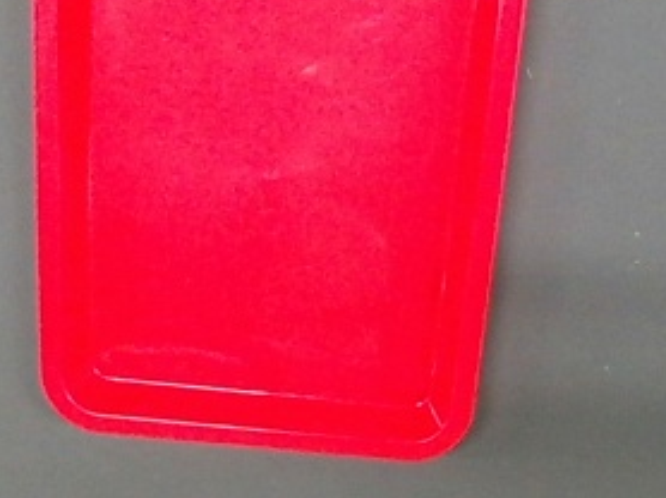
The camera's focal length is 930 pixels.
Q: Give the depth of pixel x=583, y=348 relative to the camera. [cm] Leave out the unit.
A: 56.8
Q: What's the depth to pixel x=583, y=195, in cm? Leave out the unit.
A: 54.4
Q: Has pixel x=509, y=329 got more than 140 centimetres of space between it and the camera? Yes or no?
A: No.
Q: Pixel x=20, y=453 is how far from the camera, in cm? Leave out the unit.
A: 60.7
Q: please estimate depth for pixel x=434, y=108
[cm] Leave out the unit.
A: 53.5
Q: Could you estimate how far pixel x=149, y=113 is from the camera, in cm? Leave out the unit.
A: 54.5
Q: How far is pixel x=542, y=281 from me, looking through this camera, in cm? Leave out the unit.
A: 55.8
